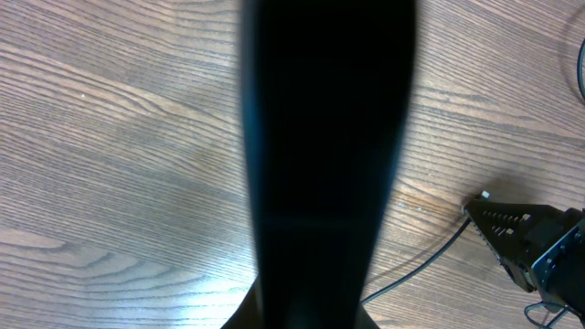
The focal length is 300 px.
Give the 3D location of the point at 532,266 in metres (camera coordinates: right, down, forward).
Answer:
(0.195, 0.083, 0.240)

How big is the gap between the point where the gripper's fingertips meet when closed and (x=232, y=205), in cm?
22.0

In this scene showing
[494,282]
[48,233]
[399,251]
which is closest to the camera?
[48,233]

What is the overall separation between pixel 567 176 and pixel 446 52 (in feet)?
0.751

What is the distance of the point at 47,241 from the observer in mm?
280

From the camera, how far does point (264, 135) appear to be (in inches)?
11.36

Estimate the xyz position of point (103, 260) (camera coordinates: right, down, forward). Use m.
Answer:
(-0.187, 0.094, 0.290)

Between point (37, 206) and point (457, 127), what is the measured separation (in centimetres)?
44.2

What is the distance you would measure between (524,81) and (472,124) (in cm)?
8.6

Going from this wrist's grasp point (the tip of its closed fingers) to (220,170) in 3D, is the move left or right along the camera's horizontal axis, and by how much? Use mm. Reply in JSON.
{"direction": "left", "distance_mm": 73}

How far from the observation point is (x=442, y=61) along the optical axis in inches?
13.05

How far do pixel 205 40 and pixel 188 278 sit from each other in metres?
0.240

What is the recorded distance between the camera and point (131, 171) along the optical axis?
28.7 cm

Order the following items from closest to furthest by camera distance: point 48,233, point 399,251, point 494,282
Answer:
point 48,233 < point 399,251 < point 494,282

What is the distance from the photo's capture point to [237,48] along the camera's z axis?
0.293 meters

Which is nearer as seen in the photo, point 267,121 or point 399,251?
point 267,121

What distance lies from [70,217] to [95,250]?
0.040 metres

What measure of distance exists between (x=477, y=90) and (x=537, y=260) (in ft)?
0.639

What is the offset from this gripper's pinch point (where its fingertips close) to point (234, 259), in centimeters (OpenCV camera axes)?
(-6.1, 6.5, 21.6)

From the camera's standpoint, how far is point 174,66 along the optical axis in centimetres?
28.5

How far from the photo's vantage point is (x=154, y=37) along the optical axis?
28.0 centimetres

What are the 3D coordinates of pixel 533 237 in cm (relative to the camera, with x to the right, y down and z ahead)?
(21.1, 6.3, 25.8)

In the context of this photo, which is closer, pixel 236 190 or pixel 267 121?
pixel 267 121

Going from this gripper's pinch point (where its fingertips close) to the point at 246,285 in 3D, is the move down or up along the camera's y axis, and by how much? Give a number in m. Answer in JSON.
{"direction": "down", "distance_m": 0.095}

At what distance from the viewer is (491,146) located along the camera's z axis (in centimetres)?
35.1

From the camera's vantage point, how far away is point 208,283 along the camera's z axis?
0.309 metres

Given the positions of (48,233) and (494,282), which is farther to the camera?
(494,282)
